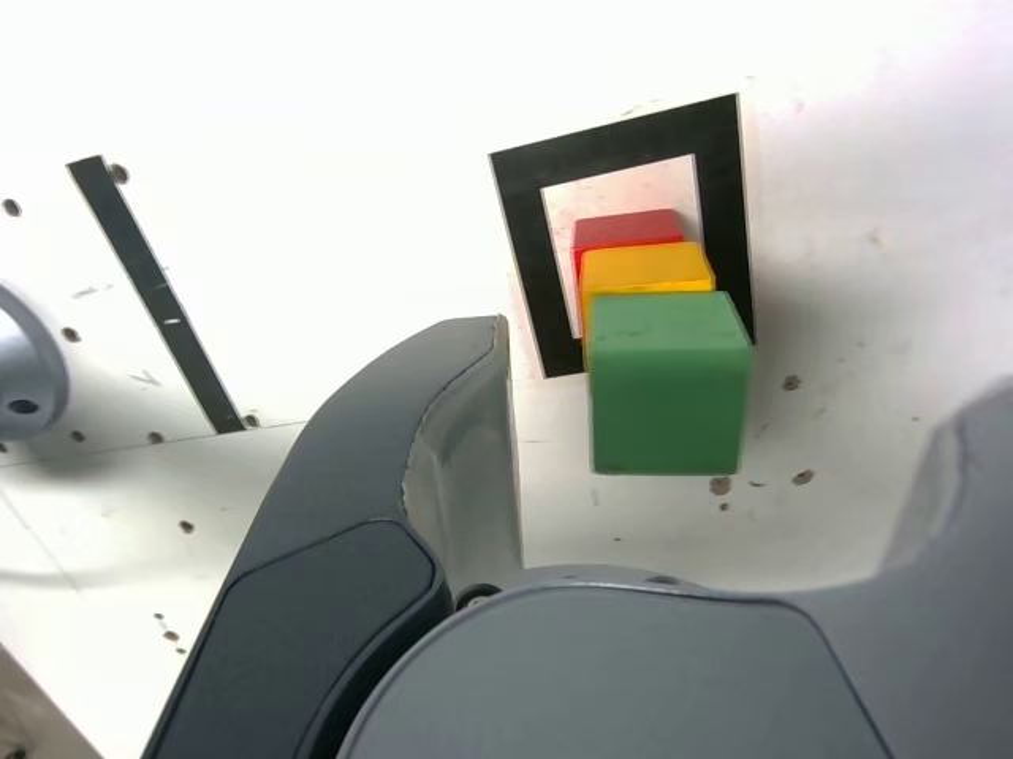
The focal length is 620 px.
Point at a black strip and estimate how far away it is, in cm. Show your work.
Position in the image: (89, 173)
Opposite edges: (83, 160), (229, 431)
Apparent size = sqrt((229 - 83)^2 + (431 - 160)^2) = 308 px
True size: about 14.8 cm
Distance from the camera = focal length * true size / apparent size = 620 * 14.8 / 308 = 29.8 cm
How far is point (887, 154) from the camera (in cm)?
23.2
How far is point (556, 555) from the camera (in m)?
0.353
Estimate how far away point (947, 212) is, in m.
0.239
